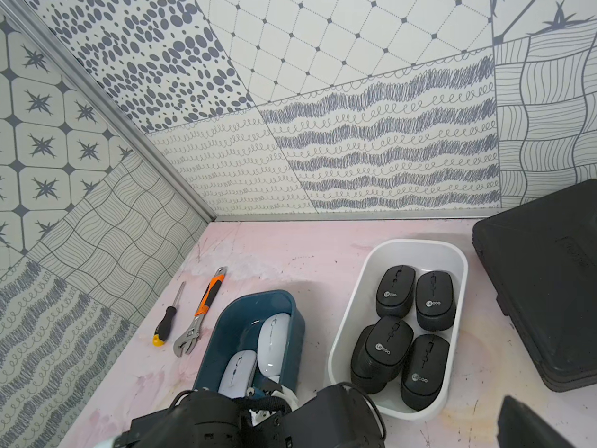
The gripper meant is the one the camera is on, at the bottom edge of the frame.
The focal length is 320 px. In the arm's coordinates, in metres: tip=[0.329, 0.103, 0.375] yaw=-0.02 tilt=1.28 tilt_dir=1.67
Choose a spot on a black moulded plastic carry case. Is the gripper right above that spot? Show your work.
Black moulded plastic carry case: pixel (593, 282)
Spot straight below the gripper: below the picture
Offset right in the picture ~ 0.205 m
Offset up in the picture ~ 0.205 m
Picture right, in the arm's axes = (cos(yaw), sin(yaw)) = (cos(-0.02), sin(-0.02)) = (1.000, -0.020)
Picture up, in the arm's axes = (-sin(yaw), cos(yaw)) = (0.020, 1.000)
Move = offset right * picture right + offset up * picture up = 0.205 * (1.000, -0.020) + 0.205 * (0.020, 1.000) = (0.209, 0.201) m
Goal = tip + move = (0.329, 0.103) + (0.209, 0.201) = (0.538, 0.304) m
Length of the move = sqrt(0.209**2 + 0.201**2) = 0.290 m
Lined up (within 0.02 m)? 0.290 >= 0.02, so no
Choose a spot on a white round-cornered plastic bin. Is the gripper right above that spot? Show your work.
White round-cornered plastic bin: pixel (415, 245)
Spot straight below the gripper: below the picture
Offset right in the picture ~ 0.012 m
Offset up in the picture ~ 0.335 m
Picture right, in the arm's axes = (cos(yaw), sin(yaw)) = (cos(-0.02), sin(-0.02)) = (1.000, -0.020)
Picture up, in the arm's axes = (-sin(yaw), cos(yaw)) = (0.020, 1.000)
Move = offset right * picture right + offset up * picture up = 0.012 * (1.000, -0.020) + 0.335 * (0.020, 1.000) = (0.019, 0.335) m
Goal = tip + move = (0.329, 0.103) + (0.019, 0.335) = (0.348, 0.438) m
Length of the move = sqrt(0.019**2 + 0.335**2) = 0.336 m
Lined up (within 0.02 m)? 0.336 >= 0.02, so no
